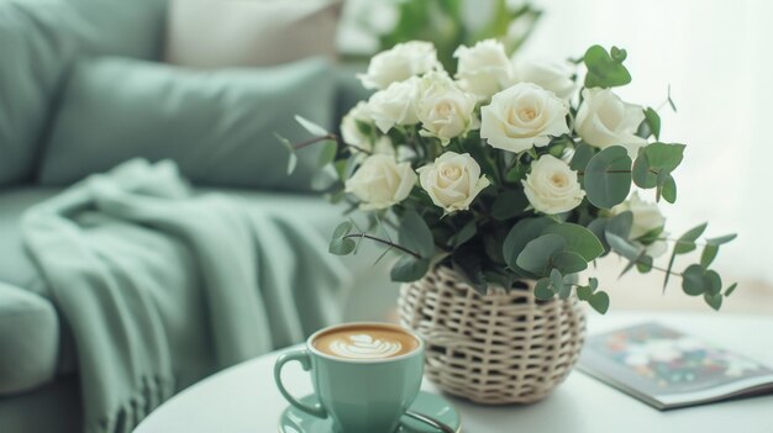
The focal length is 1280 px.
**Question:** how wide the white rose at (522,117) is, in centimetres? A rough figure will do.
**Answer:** Maybe 7 cm.

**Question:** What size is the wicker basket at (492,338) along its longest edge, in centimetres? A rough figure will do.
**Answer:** That's around 15 cm.

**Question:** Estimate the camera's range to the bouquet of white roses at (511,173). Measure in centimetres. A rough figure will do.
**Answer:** Roughly 104 cm.

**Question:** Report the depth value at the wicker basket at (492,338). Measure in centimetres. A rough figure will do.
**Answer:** Approximately 107 cm.

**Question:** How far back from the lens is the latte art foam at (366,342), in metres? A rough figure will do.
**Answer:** Depth: 1.05 m.

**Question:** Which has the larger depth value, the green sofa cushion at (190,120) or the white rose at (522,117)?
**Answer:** The green sofa cushion, it's more distant.

